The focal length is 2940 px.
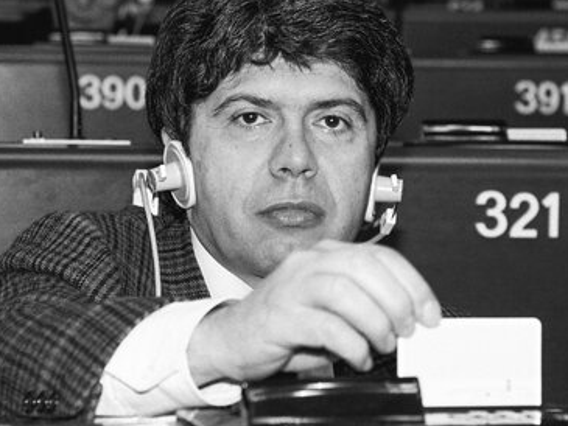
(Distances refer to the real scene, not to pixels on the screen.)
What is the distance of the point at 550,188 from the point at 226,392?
70.8 inches

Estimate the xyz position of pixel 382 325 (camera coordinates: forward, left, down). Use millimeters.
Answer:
(1697, -57, 65)

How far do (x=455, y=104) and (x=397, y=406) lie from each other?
14.4ft

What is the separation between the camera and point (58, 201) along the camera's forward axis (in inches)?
141

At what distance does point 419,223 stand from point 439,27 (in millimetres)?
5342

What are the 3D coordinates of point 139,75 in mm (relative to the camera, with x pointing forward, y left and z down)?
(5408, 266, -253)

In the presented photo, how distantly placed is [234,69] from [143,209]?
0.74ft

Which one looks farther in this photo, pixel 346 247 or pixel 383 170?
pixel 383 170

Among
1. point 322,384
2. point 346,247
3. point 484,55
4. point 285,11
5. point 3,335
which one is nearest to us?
point 322,384

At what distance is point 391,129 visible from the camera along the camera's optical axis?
115 inches

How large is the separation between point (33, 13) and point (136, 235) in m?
4.85

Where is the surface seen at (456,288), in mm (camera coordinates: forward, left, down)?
(3715, -218, 95)

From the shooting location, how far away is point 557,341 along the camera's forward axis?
12.2ft

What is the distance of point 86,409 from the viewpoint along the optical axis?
2.09 m

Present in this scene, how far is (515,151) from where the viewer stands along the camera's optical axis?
3.89 meters

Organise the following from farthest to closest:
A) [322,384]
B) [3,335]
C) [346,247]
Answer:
[3,335] > [346,247] > [322,384]

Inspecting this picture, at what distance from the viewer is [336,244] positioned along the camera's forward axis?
1.77 m

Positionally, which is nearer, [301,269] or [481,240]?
[301,269]

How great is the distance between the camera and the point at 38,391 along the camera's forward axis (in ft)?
7.10

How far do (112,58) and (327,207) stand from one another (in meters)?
2.81

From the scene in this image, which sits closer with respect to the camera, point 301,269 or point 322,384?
point 322,384

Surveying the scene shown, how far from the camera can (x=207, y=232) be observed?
2824 mm

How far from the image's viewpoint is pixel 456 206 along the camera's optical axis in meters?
3.74
